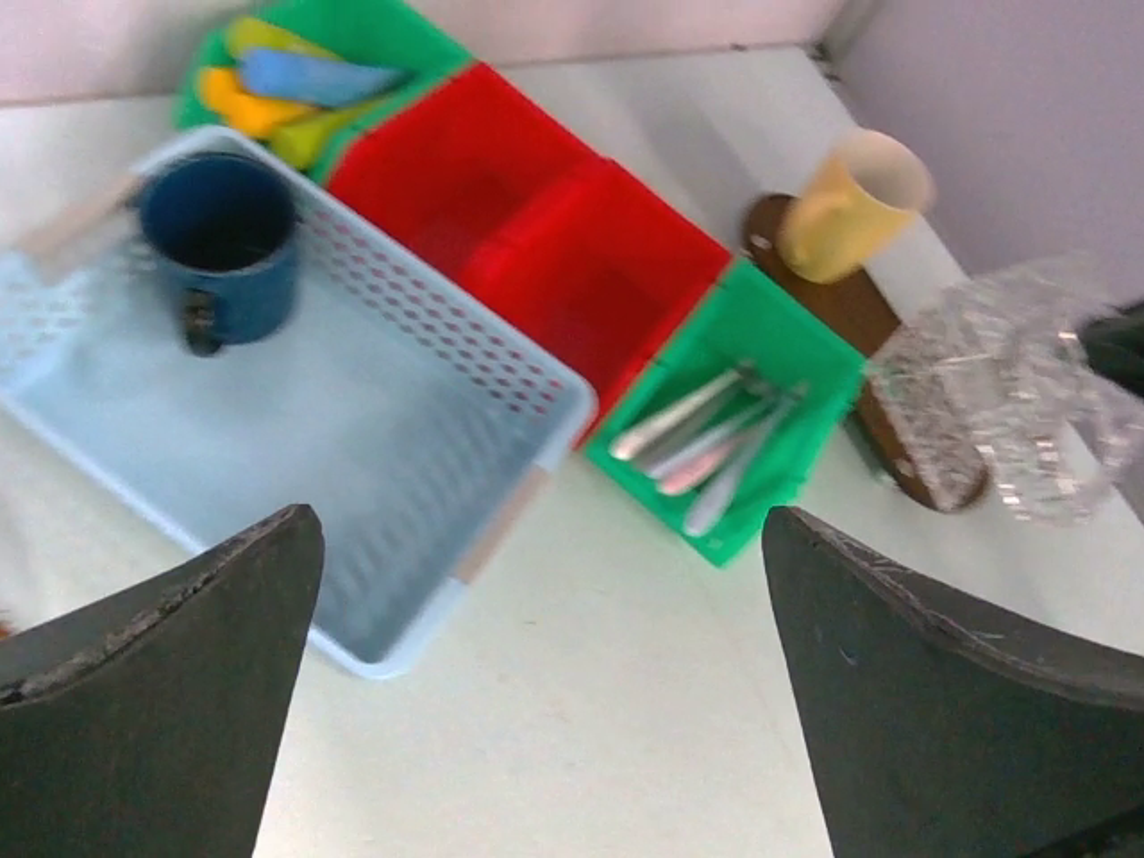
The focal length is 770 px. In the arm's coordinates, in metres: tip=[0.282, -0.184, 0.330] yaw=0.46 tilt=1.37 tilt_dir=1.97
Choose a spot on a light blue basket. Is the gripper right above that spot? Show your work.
Light blue basket: pixel (388, 419)
Where the gripper would land: (388, 733)
Error right in the image ~ -0.018 m
Error up in the image ~ 0.191 m
Image right, in the arm's axes = (cos(yaw), sin(yaw)) = (cos(0.46), sin(0.46)) = (0.896, 0.444)
Image up, in the arm's axes = (-sin(yaw), cos(yaw)) = (-0.444, 0.896)
Move = error right * image right + error up * image up = -0.018 * (0.896, 0.444) + 0.191 * (-0.444, 0.896) = (-0.101, 0.163) m
Goal = tip + move = (0.282, -0.184) + (-0.101, 0.163) = (0.181, -0.021) m
Distance to move = sqrt((-0.101)**2 + 0.163**2) = 0.192 m
Lined up (within 0.02 m)? 0.192 >= 0.02, so no
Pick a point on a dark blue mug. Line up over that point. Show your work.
Dark blue mug: pixel (213, 204)
Where the gripper would land: (388, 733)
Error right in the image ~ -0.141 m
Error up in the image ~ 0.295 m
Image right, in the arm's axes = (cos(yaw), sin(yaw)) = (cos(0.46), sin(0.46)) = (0.896, 0.444)
Image up, in the arm's axes = (-sin(yaw), cos(yaw)) = (-0.444, 0.896)
Move = error right * image right + error up * image up = -0.141 * (0.896, 0.444) + 0.295 * (-0.444, 0.896) = (-0.257, 0.202) m
Goal = tip + move = (0.282, -0.184) + (-0.257, 0.202) = (0.025, 0.018) m
Distance to move = sqrt((-0.257)**2 + 0.202**2) = 0.327 m
Lined up before moving (within 0.02 m)? 0.327 >= 0.02, so no
